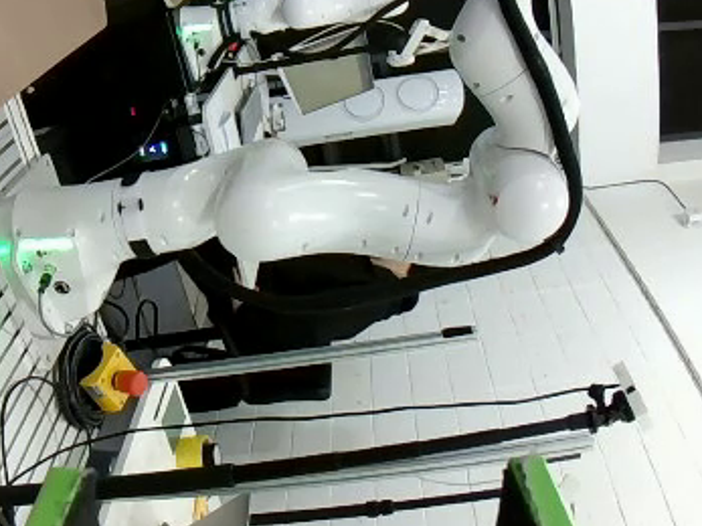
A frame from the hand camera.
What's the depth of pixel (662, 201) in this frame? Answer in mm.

4799 mm

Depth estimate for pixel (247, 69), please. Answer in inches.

93.5 in

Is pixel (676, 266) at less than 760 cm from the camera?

yes

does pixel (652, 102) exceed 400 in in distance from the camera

no

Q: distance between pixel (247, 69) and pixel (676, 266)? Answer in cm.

299.3 cm

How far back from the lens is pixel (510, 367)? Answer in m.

3.677 m

